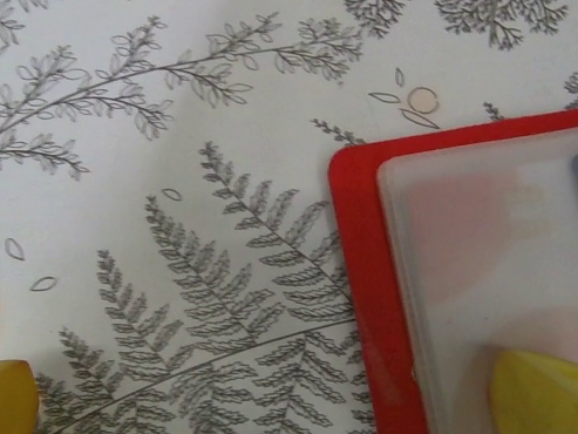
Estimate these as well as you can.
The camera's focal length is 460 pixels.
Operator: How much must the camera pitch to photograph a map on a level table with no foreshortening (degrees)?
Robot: 10
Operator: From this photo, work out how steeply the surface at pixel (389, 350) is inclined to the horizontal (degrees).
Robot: 6
